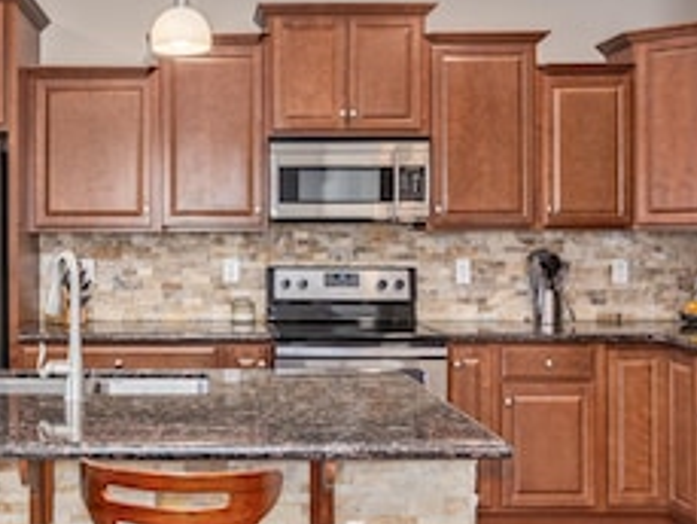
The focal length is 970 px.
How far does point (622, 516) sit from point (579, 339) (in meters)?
0.83

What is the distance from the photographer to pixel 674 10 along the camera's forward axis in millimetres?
5318

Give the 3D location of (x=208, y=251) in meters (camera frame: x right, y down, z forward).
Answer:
(-0.74, -0.06, 4.96)

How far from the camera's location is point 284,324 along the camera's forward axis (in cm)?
490

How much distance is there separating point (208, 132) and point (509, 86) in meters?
1.47

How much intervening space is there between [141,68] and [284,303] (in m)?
1.38

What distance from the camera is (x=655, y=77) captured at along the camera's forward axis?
4.74 metres

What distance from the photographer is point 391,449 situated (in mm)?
1976

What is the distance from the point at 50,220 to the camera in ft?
14.9

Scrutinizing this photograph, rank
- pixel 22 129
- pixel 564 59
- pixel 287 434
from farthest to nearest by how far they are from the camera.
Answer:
pixel 564 59 → pixel 22 129 → pixel 287 434

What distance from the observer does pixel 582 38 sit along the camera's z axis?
527cm

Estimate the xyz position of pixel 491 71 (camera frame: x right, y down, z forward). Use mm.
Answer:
(656, -921, 4832)

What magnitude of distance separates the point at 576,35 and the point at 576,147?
0.72 metres

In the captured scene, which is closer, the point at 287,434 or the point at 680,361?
the point at 287,434

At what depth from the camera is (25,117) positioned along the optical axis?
4.42m

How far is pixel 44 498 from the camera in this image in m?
2.22

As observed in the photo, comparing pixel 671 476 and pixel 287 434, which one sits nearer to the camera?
pixel 287 434

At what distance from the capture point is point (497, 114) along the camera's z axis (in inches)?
191

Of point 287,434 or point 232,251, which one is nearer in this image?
point 287,434

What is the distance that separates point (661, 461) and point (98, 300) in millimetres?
2763

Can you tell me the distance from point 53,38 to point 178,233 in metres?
1.21

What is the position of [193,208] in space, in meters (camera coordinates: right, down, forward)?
(-0.76, -0.26, 4.64)

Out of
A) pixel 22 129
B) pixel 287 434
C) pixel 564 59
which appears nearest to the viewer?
pixel 287 434
